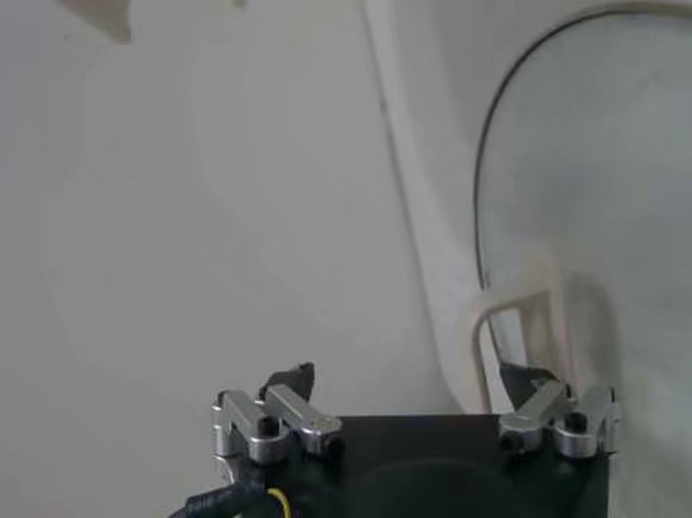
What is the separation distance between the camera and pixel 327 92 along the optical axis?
0.551m

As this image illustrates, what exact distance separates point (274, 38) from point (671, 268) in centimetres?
49.3

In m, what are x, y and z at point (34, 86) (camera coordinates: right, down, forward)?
(-0.331, -0.183, 0.519)

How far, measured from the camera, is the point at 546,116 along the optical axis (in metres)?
0.220

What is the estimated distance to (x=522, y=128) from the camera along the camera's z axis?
0.806 feet

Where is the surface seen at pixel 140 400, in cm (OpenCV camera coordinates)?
(-25.2, 17.4, 58.5)

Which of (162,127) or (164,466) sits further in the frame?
(164,466)

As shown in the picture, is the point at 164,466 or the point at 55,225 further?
the point at 164,466

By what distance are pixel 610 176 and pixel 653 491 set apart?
15.1cm

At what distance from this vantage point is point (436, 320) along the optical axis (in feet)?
1.841

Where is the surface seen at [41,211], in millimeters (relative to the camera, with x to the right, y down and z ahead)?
(-338, -52, 540)

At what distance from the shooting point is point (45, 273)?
551 mm

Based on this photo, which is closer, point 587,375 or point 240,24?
point 587,375

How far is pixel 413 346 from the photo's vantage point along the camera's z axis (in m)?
0.611

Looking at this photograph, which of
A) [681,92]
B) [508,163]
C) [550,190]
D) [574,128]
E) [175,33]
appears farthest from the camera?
[175,33]

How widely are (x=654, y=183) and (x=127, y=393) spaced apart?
23.50 inches

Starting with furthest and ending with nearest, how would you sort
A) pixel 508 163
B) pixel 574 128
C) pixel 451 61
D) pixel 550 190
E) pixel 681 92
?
1. pixel 451 61
2. pixel 508 163
3. pixel 550 190
4. pixel 574 128
5. pixel 681 92

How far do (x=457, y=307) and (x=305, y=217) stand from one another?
0.716 ft

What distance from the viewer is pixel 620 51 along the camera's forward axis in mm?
164

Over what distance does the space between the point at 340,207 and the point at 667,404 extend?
0.433 meters

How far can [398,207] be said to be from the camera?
22.88 inches

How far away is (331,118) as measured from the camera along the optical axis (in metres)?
0.556

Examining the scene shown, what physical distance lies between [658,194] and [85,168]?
1.825 ft
